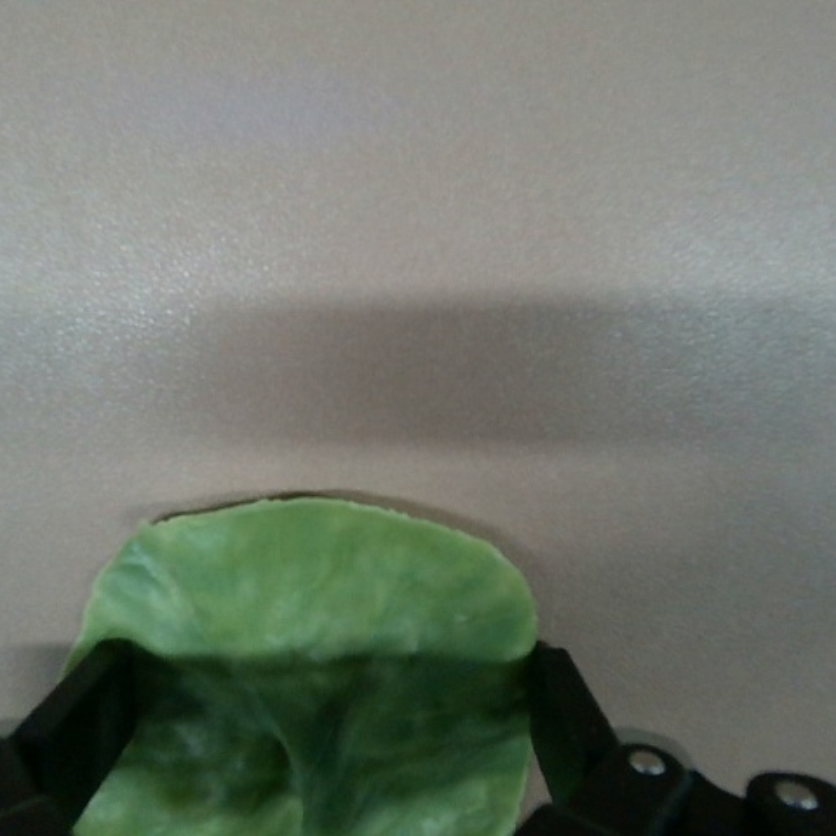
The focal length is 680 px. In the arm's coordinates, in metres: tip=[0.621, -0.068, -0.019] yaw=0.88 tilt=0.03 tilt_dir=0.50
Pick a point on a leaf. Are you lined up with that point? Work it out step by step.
Leaf: at (310, 601)
Spot straight below the gripper: (334, 680)
Error right in the picture ≈ -0.004 m
Error up in the picture ≈ 0.028 m
Picture right, in the arm's axes = (cos(yaw), sin(yaw)) = (cos(0.88), sin(0.88)) = (0.637, 0.771)
Picture up, in the arm's axes = (-sin(yaw), cos(yaw)) = (-0.771, 0.637)
Move = error right × picture right + error up × picture up = -0.004 × (0.637, 0.771) + 0.028 × (-0.771, 0.637) = (-0.024, 0.015) m
Target = tip + move = (0.621, -0.068) + (-0.024, 0.015) = (0.597, -0.053) m
Length of the move = √((-0.024)² + 0.015²) = 0.028 m
Lined up (within 0.02 m)? 0.028 ≥ 0.02, so no
